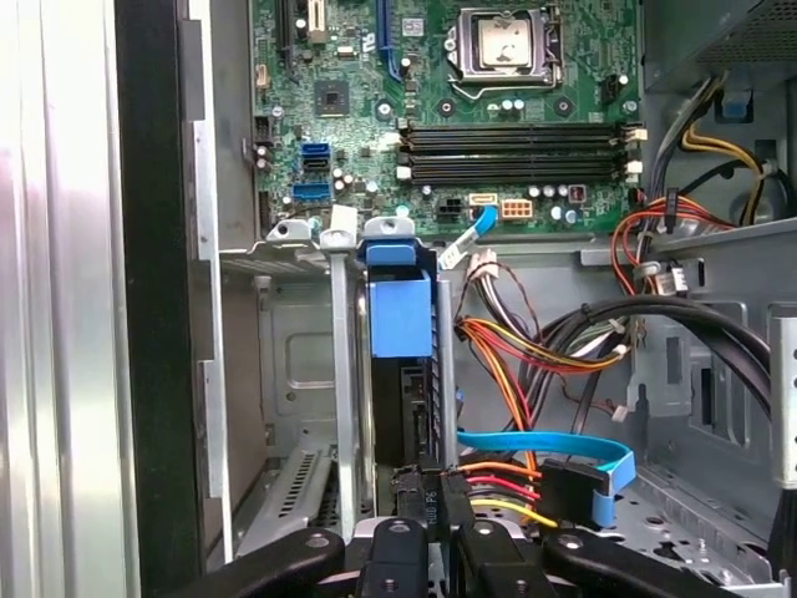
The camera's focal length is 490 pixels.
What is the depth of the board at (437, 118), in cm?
31.6
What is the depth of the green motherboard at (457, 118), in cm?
31.6
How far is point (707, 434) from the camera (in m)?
0.269
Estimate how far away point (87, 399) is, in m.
0.328
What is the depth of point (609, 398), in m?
0.335
